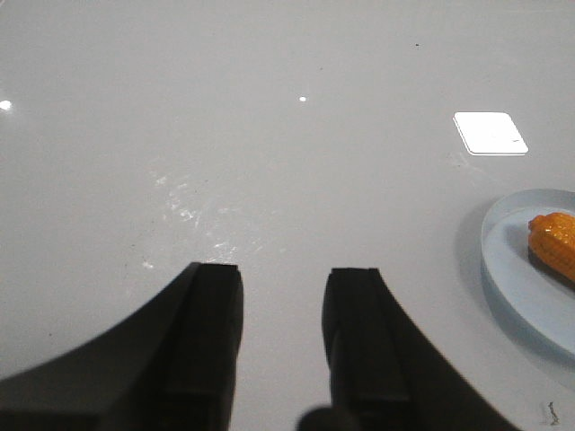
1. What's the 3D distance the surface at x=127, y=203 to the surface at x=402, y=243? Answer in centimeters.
27.0 cm
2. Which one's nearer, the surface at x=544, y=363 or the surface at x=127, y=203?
the surface at x=544, y=363
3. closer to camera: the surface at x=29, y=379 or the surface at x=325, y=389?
the surface at x=29, y=379
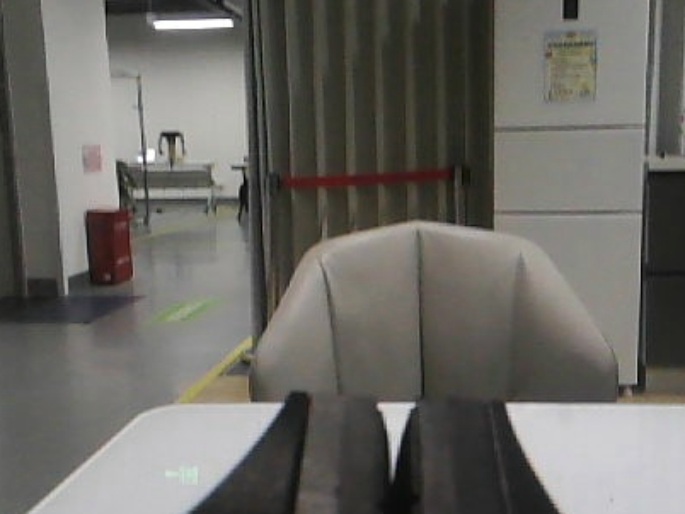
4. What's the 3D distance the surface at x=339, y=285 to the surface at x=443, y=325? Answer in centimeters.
16.4 cm
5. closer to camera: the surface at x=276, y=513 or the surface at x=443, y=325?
the surface at x=276, y=513
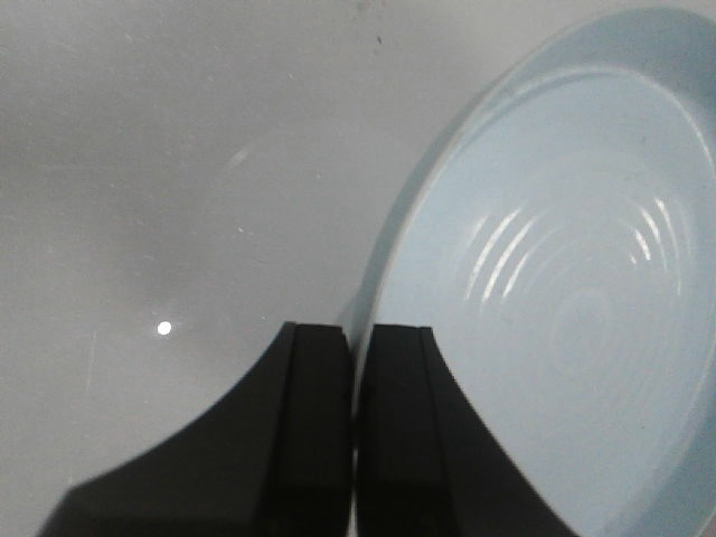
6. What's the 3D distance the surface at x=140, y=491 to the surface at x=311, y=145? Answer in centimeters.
17.8 cm
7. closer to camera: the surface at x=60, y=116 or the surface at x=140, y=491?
the surface at x=140, y=491
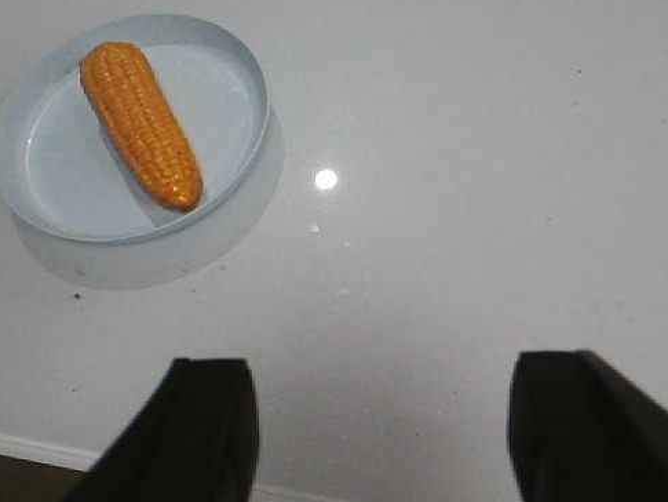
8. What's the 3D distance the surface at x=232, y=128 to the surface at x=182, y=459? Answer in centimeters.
38.7 cm
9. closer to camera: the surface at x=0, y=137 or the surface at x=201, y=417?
the surface at x=201, y=417
